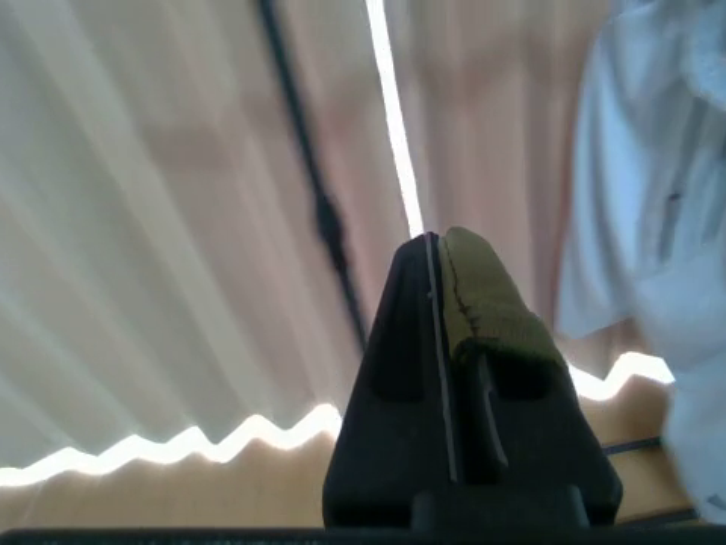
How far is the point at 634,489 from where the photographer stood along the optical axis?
1.000m

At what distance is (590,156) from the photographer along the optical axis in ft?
2.333

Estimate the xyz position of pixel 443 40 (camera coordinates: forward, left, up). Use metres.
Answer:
(0.666, -0.110, 0.317)

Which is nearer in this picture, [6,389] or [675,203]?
[675,203]

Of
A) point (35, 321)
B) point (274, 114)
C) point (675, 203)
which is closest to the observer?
point (675, 203)

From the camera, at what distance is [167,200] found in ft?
2.711

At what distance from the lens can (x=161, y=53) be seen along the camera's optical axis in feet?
2.204

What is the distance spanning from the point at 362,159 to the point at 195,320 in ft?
1.570

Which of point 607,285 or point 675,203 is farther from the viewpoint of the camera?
point 607,285

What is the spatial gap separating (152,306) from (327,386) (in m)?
0.411

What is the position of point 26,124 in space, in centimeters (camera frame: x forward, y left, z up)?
(74.1, 47.7, 21.0)

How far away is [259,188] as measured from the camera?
80.2cm

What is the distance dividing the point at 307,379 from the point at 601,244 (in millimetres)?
683

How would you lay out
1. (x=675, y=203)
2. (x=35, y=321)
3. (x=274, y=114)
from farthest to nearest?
(x=35, y=321)
(x=274, y=114)
(x=675, y=203)

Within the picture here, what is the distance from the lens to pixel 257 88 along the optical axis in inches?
27.33

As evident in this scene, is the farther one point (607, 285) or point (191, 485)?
point (191, 485)

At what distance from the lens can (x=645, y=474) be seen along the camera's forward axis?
101.8 centimetres

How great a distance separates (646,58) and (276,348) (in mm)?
835

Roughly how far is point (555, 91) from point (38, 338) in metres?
1.050

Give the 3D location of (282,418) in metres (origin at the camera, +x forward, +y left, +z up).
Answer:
(1.232, 0.197, -0.358)

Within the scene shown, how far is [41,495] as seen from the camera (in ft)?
4.331

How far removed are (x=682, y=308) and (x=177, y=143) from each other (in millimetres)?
740

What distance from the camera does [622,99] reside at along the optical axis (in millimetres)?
628
